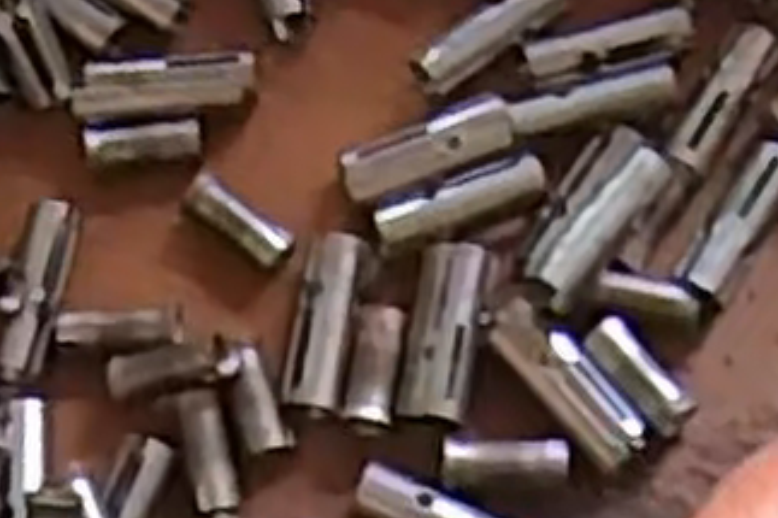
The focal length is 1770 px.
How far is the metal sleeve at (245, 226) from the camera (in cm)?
37.1
